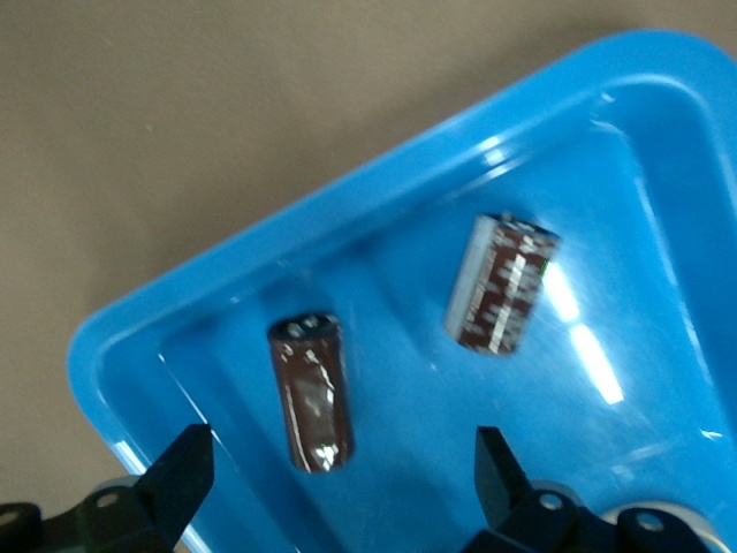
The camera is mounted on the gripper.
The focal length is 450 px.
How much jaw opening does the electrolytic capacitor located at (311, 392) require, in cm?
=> 2.5 cm
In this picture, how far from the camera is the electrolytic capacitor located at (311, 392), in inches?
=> 6.9 in
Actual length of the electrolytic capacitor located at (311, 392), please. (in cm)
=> 6.6 cm
